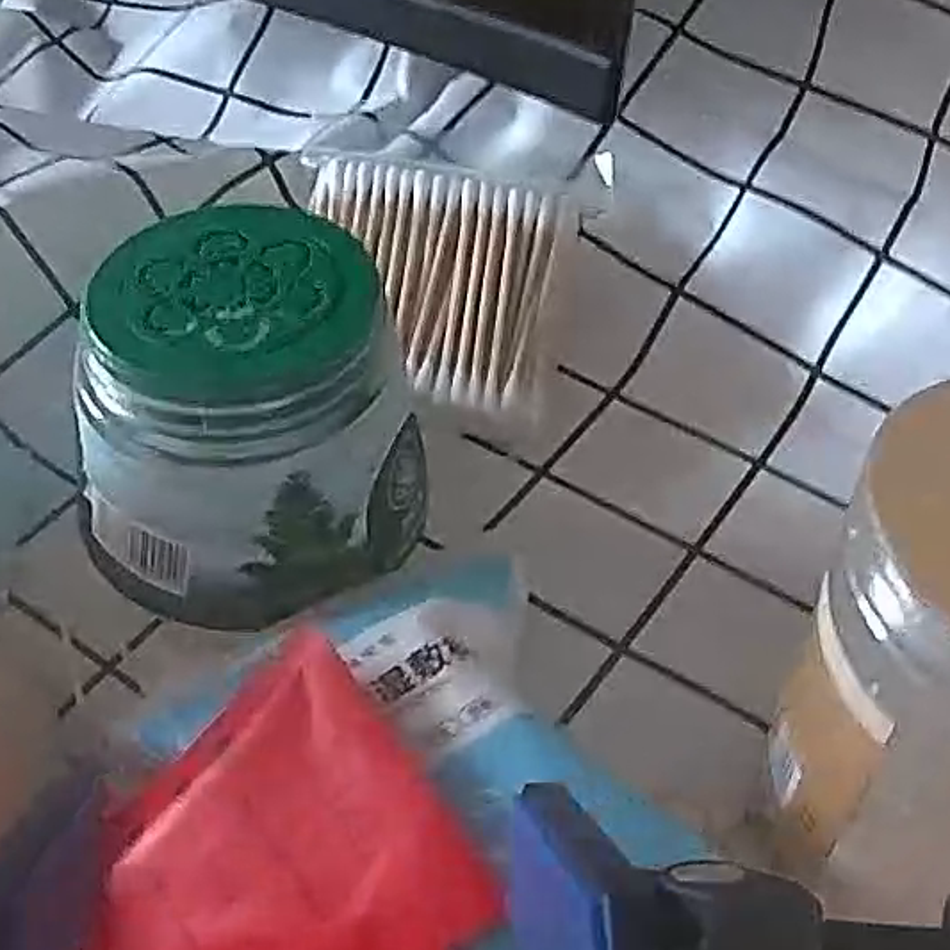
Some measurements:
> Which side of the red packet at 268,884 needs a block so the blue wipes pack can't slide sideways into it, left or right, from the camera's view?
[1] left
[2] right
[2] right
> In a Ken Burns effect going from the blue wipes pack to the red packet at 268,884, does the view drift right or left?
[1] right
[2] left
[2] left
